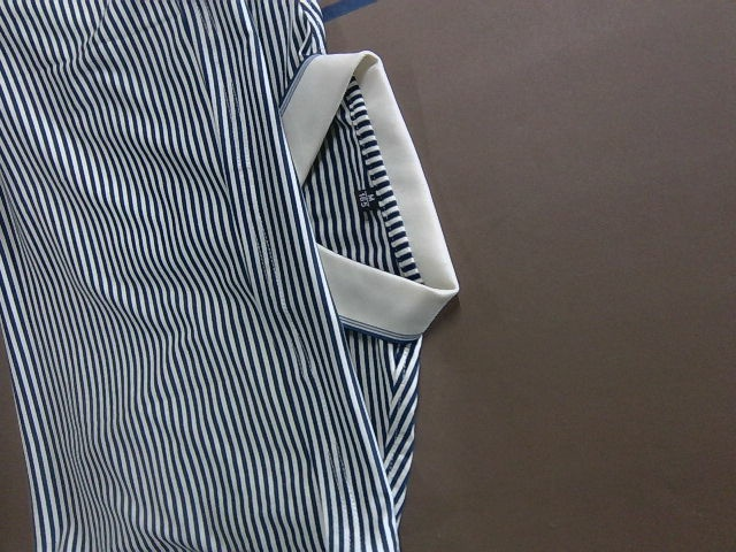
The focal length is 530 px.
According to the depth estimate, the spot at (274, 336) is 32.9 cm from the camera.
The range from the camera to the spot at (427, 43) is 32.9 cm.
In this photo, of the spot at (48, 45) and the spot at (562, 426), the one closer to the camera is the spot at (562, 426).
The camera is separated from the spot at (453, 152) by 32.2 cm.
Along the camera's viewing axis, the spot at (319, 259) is 32.0 cm out.
